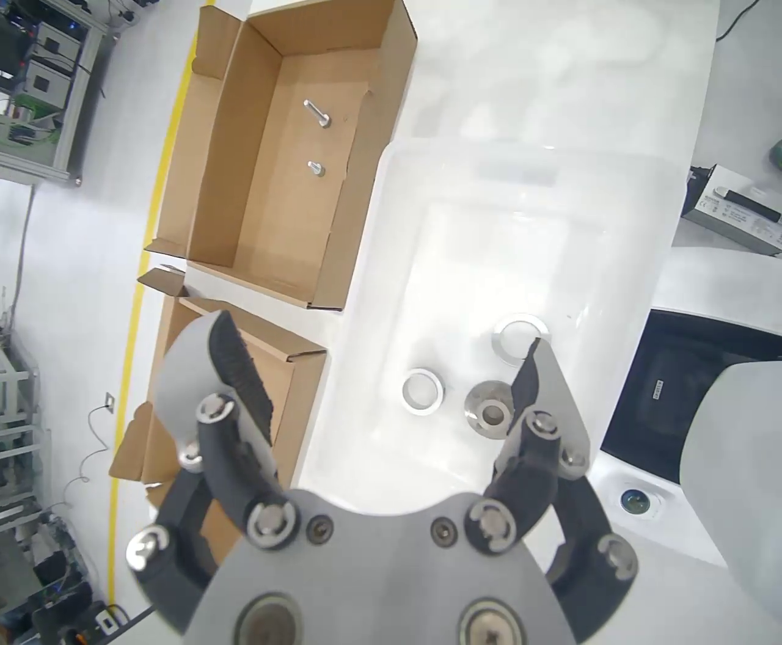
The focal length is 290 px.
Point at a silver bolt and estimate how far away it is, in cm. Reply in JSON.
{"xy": [324, 120], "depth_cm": 35.0}
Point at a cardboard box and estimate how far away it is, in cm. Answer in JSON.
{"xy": [270, 227], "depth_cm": 40.0}
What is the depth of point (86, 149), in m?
2.065
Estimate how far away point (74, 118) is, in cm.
194.1
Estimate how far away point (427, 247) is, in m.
0.312
